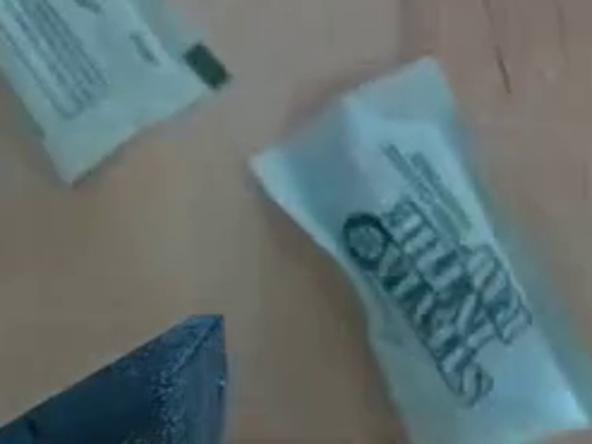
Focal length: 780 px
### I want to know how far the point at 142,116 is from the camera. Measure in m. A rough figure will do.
About 0.12 m.

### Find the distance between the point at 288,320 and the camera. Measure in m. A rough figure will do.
About 0.12 m.

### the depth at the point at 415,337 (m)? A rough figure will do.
About 0.12 m.

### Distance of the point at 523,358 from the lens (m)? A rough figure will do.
About 0.12 m.

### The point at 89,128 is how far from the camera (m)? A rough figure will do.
About 0.12 m.

